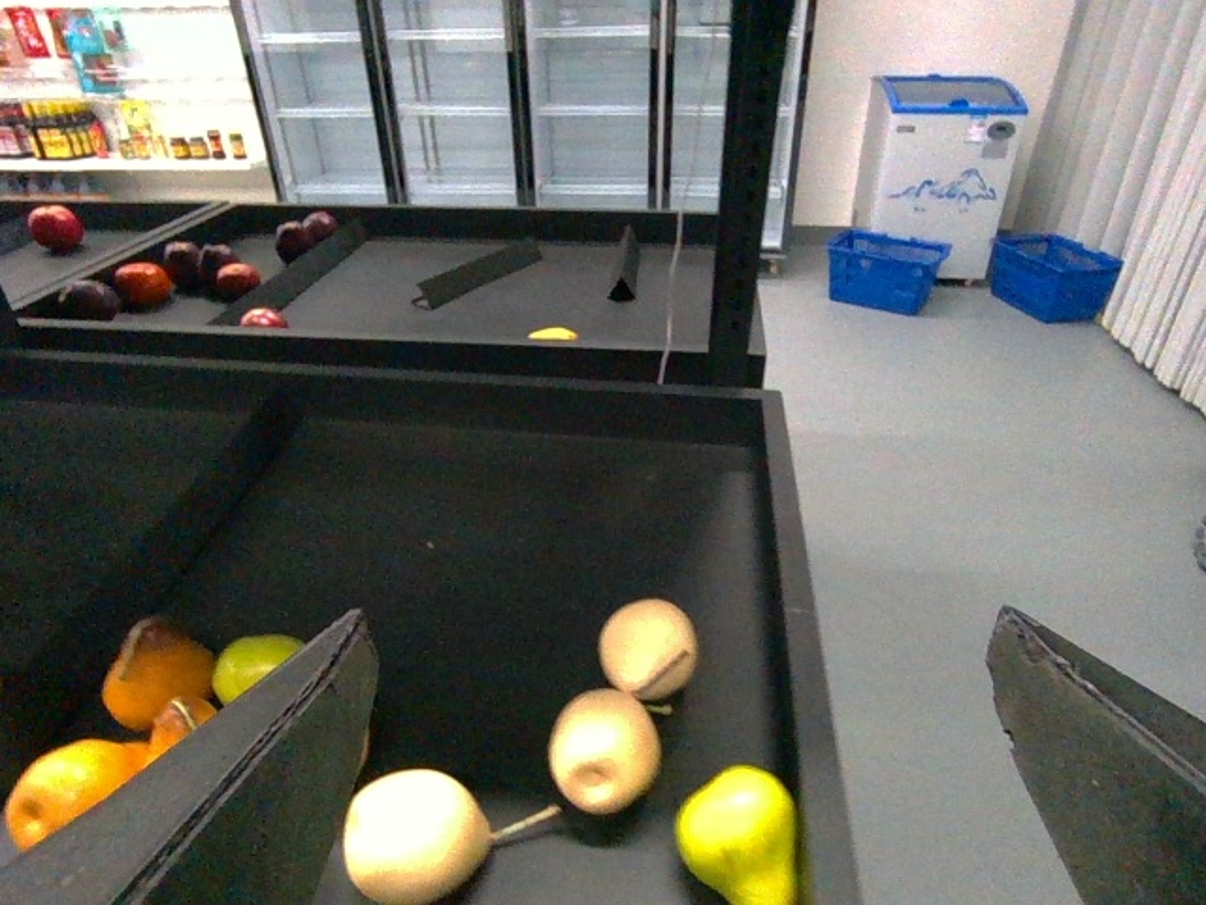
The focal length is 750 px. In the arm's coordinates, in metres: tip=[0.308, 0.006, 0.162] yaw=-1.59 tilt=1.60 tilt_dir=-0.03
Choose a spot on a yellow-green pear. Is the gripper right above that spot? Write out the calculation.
Yellow-green pear: pixel (739, 830)
Going straight down, the gripper lands: below the image
Error right in the image ≈ 0.063 m
Error up in the image ≈ 0.203 m
Image right, in the arm's axes = (cos(yaw), sin(yaw)) = (cos(-1.59), sin(-1.59)) = (-0.019, -1.000)
Image up, in the arm's axes = (-sin(yaw), cos(yaw)) = (1.000, -0.019)
Move = error right * image right + error up * image up = 0.063 * (-0.019, -1.000) + 0.203 * (1.000, -0.019) = (0.202, -0.067) m
Goal = tip + move = (0.308, 0.006) + (0.202, -0.067) = (0.510, -0.061) m
Distance to move = sqrt(0.202^2 + (-0.067)^2) = 0.213 m
Lined up (within 0.02 m)? 0.213 >= 0.02, so no
